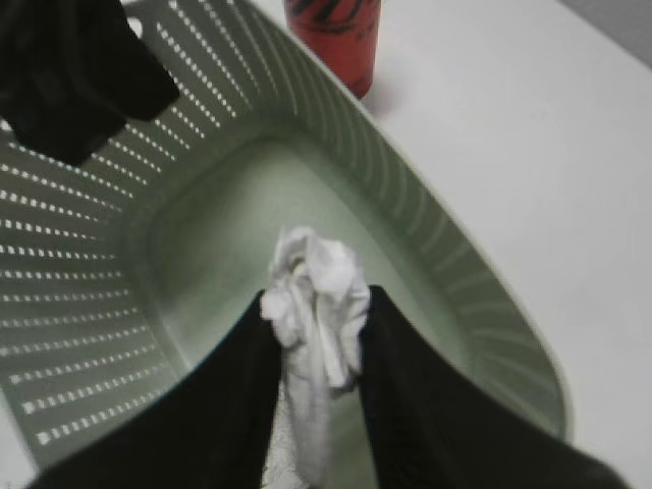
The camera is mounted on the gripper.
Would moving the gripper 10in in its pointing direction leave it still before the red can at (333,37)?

No

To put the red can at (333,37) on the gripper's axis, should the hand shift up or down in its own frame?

Up

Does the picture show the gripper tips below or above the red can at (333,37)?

Below

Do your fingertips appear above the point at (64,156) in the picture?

No

